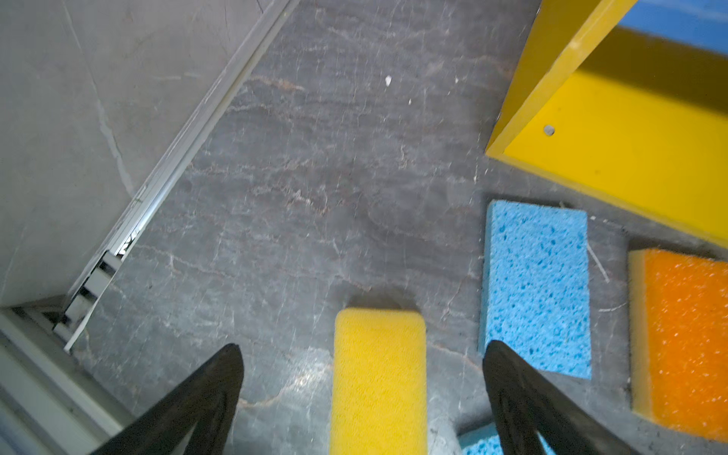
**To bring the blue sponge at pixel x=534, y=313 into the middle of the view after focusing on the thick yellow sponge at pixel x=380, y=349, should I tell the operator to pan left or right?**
right

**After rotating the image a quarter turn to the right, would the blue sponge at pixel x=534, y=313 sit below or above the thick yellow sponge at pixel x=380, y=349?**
below

